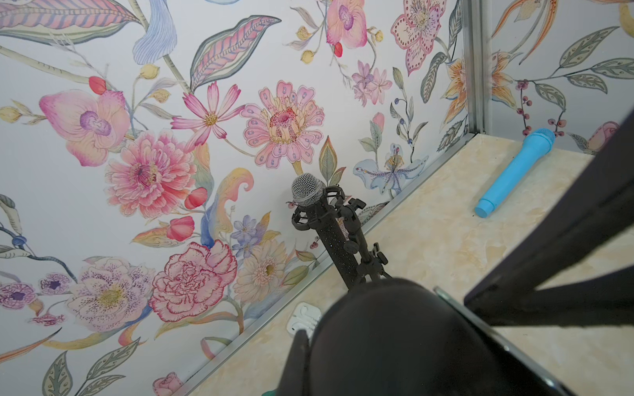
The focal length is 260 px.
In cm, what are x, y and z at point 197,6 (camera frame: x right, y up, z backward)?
(-15.6, 23.6, -34.5)

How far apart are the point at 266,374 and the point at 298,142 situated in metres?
0.384

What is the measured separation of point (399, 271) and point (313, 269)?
190mm

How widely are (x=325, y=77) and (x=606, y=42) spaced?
0.488 m

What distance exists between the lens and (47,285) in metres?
0.357

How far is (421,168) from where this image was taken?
68.2 centimetres

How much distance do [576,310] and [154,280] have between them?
496 mm

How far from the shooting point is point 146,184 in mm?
378

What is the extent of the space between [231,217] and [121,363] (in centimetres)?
29.4

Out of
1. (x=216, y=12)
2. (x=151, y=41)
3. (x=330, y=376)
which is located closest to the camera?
(x=330, y=376)

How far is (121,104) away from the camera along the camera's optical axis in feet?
1.105

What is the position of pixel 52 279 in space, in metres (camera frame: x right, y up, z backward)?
(-0.360, -0.104, -0.358)

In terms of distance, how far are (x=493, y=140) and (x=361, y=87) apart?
1.227 ft

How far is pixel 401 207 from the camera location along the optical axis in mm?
610

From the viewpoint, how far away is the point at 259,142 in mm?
442

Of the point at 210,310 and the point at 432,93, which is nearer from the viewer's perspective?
the point at 210,310

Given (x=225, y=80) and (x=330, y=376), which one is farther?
(x=225, y=80)

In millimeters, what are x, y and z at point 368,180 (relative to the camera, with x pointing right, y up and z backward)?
(115, 37, -594)

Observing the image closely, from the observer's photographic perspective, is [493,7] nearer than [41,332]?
No

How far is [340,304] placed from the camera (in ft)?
0.282

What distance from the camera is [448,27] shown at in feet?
1.891

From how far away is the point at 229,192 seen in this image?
1.454 feet

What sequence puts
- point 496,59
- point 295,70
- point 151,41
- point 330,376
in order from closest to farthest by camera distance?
point 330,376 → point 151,41 → point 295,70 → point 496,59
